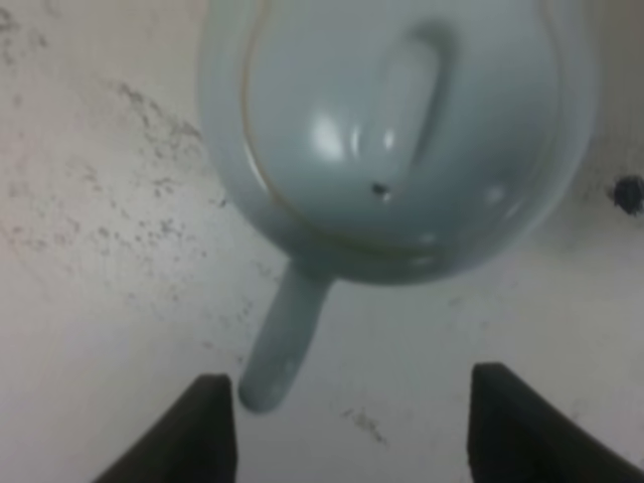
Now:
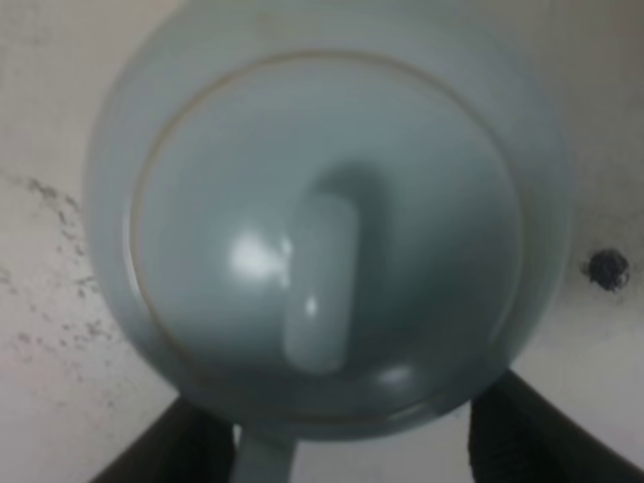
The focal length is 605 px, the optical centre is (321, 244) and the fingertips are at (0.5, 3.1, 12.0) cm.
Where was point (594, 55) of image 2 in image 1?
out of view
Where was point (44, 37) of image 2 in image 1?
out of view
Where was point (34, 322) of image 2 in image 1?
[114, 218]
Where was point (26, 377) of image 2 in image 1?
[102, 269]
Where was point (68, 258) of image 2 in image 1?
[148, 159]
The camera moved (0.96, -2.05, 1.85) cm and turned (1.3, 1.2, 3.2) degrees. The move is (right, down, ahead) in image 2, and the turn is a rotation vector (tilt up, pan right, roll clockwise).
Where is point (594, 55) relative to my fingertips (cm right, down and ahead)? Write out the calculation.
In image 1: out of view, so can't triangulate
Depth ≈ 13.4 cm
Right of the camera = (x - centre x) · depth / focal length = (594 - 321) · 13.4 / 605 = 6.0 cm
Down from the camera = (y - centre y) · depth / focal length = (55 - 244) · 13.4 / 605 = -4.2 cm
From the fingertips = (right, down, depth) - fingertips = (6.0, -4.2, 13.4) - (0.5, 3.1, 12.0) = (5.5, -7.3, 1.4) cm
Is that point where the fingertips would close? no
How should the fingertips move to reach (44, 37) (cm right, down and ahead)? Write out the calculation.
In image 1: out of view, so can't triangulate
Depth ≈ 13.6 cm
Right of the camera = (x - centre x) · depth / focal length = (44 - 321) · 13.6 / 605 = -6.2 cm
Down from the camera = (y - centre y) · depth / focal length = (37 - 244) · 13.6 / 605 = -4.7 cm
From the fingertips = (right, down, depth) - fingertips = (-6.2, -4.7, 13.6) - (0.5, 3.1, 12.0) = (-6.7, -7.8, 1.6) cm
Is that point where the fingertips would close? no
